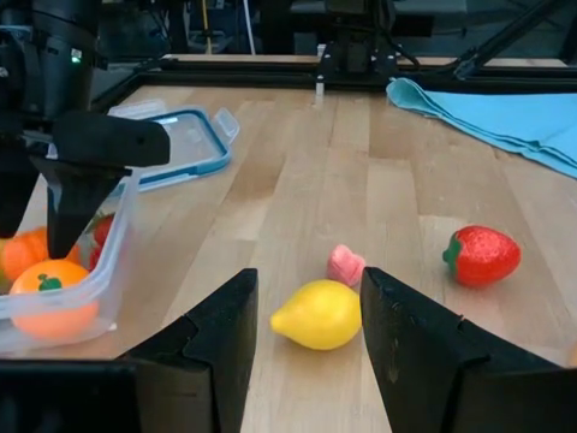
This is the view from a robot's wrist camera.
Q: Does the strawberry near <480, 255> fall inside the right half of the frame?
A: yes
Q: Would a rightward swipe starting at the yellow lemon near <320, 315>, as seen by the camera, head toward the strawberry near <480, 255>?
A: yes
